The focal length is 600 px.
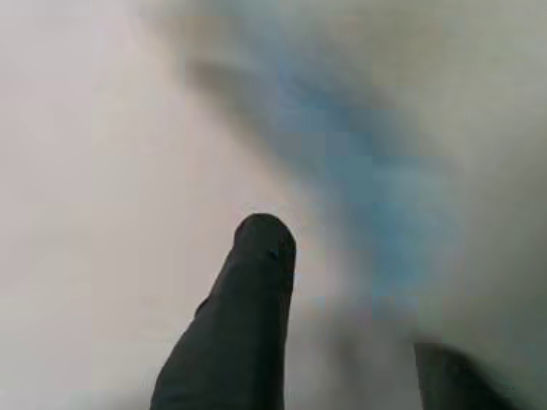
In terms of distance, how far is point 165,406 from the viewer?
2.64 inches

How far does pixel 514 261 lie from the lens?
8.3 cm

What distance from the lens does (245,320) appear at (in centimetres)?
7.5

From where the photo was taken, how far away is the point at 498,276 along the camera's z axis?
0.271 feet

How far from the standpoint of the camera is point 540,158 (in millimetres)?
83

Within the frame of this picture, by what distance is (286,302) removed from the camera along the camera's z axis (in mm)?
87

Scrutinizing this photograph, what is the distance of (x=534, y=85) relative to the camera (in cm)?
9.1

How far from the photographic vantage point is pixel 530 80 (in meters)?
0.09

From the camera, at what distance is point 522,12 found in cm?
9.9
